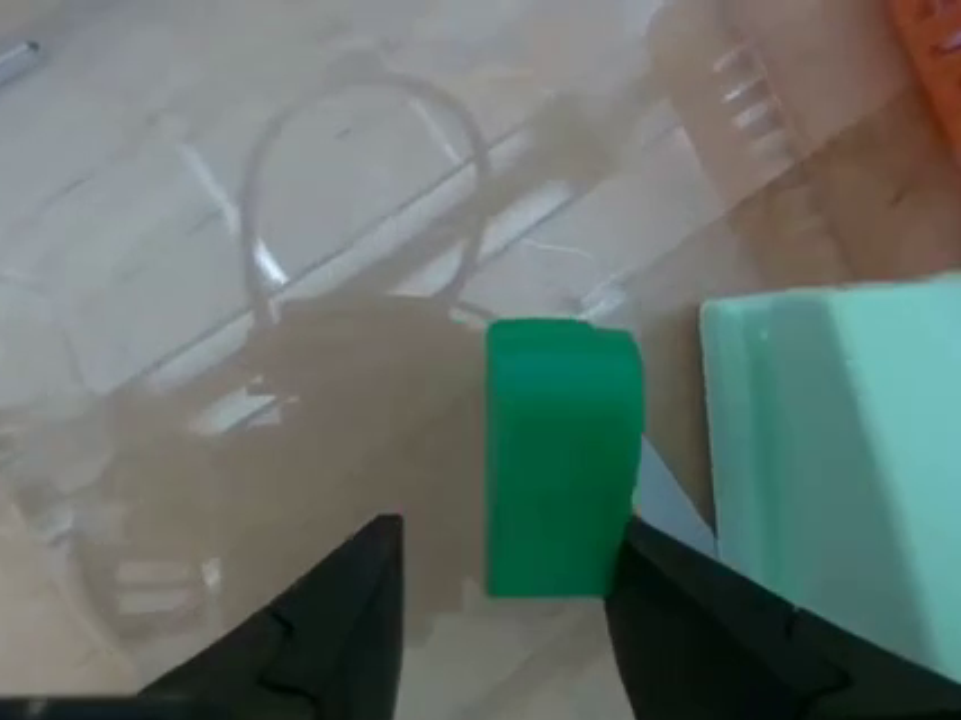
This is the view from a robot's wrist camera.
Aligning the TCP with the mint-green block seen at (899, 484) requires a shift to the right.
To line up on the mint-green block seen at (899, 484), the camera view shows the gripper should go up.
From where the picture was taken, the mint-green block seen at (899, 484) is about 8.9 centimetres away.
